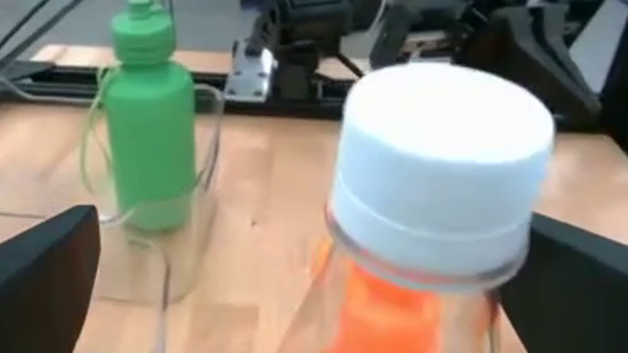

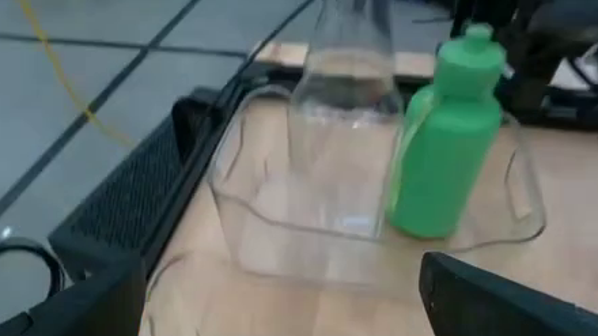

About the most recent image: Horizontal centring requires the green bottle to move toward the left.
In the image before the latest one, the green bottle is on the left.
